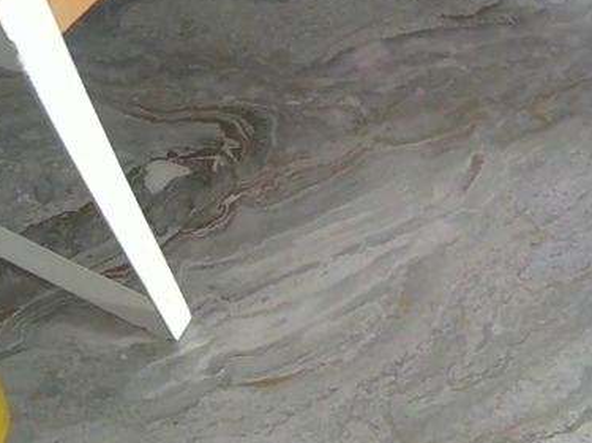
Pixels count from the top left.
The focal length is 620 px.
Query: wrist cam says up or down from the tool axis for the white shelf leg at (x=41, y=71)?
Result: Up.
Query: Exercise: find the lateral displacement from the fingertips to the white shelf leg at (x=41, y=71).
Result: 0.056 m to the left.
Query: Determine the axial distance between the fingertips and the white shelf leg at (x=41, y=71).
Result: About 0.057 m.
